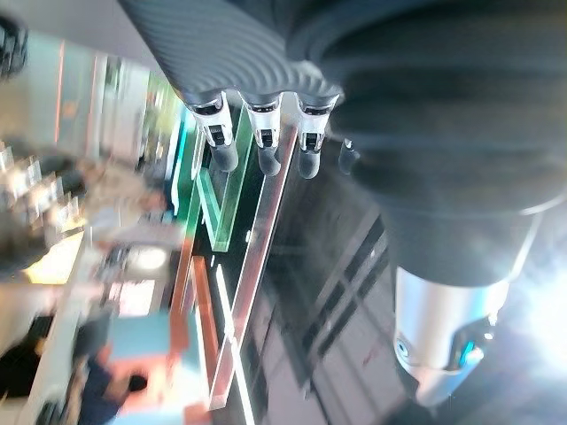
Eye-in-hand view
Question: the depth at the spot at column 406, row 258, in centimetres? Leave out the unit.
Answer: 8.5

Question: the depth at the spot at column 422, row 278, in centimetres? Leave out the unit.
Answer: 8.5

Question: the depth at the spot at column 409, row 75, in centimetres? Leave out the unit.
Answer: 5.4

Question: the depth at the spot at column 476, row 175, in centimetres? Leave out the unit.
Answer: 6.1

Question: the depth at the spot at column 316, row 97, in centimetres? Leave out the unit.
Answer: 11.0

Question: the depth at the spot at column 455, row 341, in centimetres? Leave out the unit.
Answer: 9.1

